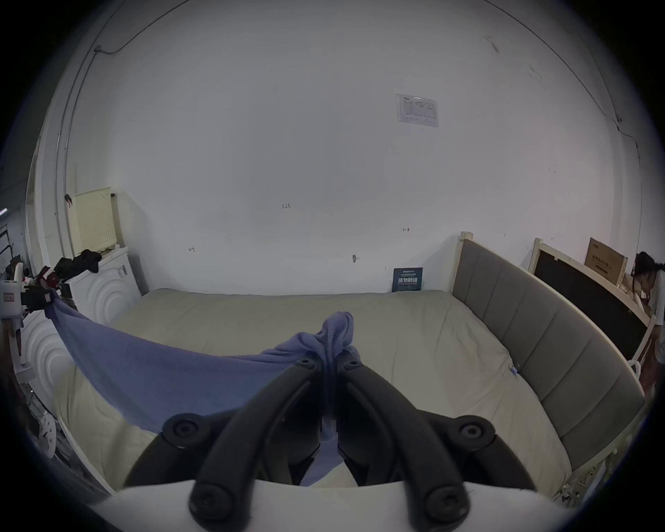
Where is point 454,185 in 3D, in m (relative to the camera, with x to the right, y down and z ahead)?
(0.653, -0.432, 0.865)

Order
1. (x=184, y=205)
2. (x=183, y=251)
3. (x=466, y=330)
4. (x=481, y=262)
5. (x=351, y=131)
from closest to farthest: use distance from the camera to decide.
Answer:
(x=466, y=330) < (x=481, y=262) < (x=351, y=131) < (x=184, y=205) < (x=183, y=251)

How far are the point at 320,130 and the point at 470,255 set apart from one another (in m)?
0.94

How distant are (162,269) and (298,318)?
1085mm

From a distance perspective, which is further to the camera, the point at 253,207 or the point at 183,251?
the point at 183,251

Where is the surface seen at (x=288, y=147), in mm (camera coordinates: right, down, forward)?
(-211, -567, 815)

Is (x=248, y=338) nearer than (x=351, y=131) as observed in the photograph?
Yes

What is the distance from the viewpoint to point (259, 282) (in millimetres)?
1074

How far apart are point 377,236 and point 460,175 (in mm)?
591

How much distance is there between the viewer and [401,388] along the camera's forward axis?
19.19 inches

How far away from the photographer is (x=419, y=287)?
3.562ft

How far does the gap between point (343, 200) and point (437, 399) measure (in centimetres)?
88.9

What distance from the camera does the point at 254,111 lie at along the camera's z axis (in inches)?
28.78

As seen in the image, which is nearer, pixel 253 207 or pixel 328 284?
pixel 253 207

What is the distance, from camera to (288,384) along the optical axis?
0.07 meters

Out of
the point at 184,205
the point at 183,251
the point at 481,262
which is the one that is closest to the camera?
the point at 481,262

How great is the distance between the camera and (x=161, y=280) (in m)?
1.08

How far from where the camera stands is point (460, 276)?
0.90 meters

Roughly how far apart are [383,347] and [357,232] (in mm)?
563

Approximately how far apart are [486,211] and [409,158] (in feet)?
1.91

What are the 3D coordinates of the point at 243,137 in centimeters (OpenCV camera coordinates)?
(-44.7, -64.4, 78.4)

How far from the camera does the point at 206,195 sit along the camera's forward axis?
889 millimetres

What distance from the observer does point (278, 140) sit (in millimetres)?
801
